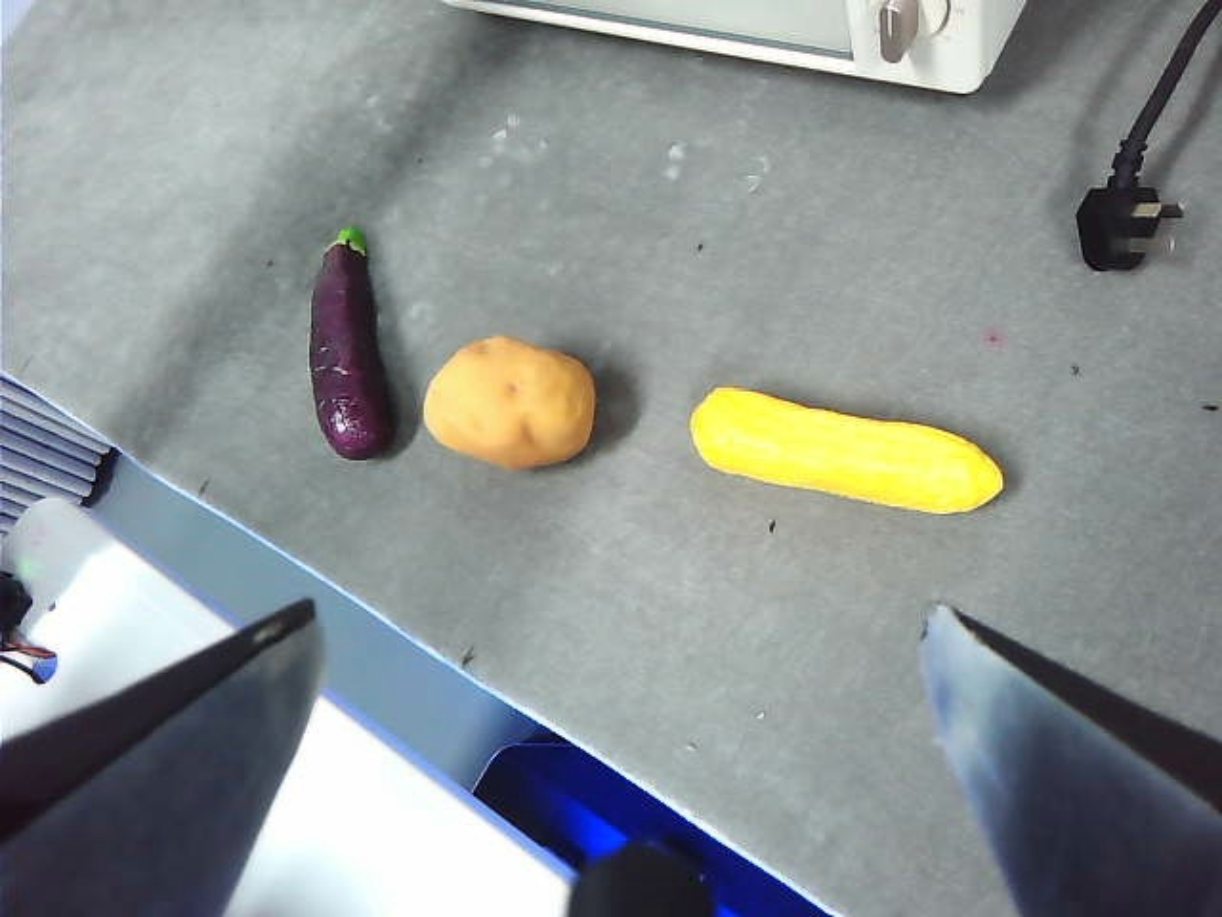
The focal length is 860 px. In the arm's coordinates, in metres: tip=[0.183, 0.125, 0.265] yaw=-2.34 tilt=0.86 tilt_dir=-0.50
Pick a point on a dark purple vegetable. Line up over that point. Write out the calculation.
Dark purple vegetable: at (350, 350)
Spot straight below the gripper: (800, 782)
Error right in the image ≈ -0.226 m
Error up in the image ≈ 0.225 m
Image right, in the arm's axes = (cos(yaw), sin(yaw)) = (cos(-2.34), sin(-2.34)) = (-0.696, -0.718)
Image up, in the arm's axes = (-sin(yaw), cos(yaw)) = (0.718, -0.696)
Move = error right × image right + error up × image up = -0.226 × (-0.696, -0.718) + 0.225 × (0.718, -0.696) = (0.319, 0.006) m
New position = tip + move = (0.183, 0.125) + (0.319, 0.006) = (0.502, 0.131) m
Length of the move = √(0.319² + 0.006²) = 0.319 m
Lined up to begin with (within 0.02 m)? 0.319 ≥ 0.02, so no
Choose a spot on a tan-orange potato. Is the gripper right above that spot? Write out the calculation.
Tan-orange potato: at (508, 400)
Spot straight below the gripper: (800, 782)
Error right in the image ≈ -0.117 m
Error up in the image ≈ 0.165 m
Image right, in the arm's axes = (cos(yaw), sin(yaw)) = (cos(-2.34), sin(-2.34)) = (-0.696, -0.718)
Image up, in the arm's axes = (-sin(yaw), cos(yaw)) = (0.718, -0.696)
Move = error right × image right + error up × image up = -0.117 × (-0.696, -0.718) + 0.165 × (0.718, -0.696) = (0.200, -0.031) m
New position = tip + move = (0.183, 0.125) + (0.200, -0.031) = (0.383, 0.094) m
Length of the move = √(0.200² + (-0.031)²) = 0.202 m
Lined up (within 0.02 m)? 0.202 ≥ 0.02, so no
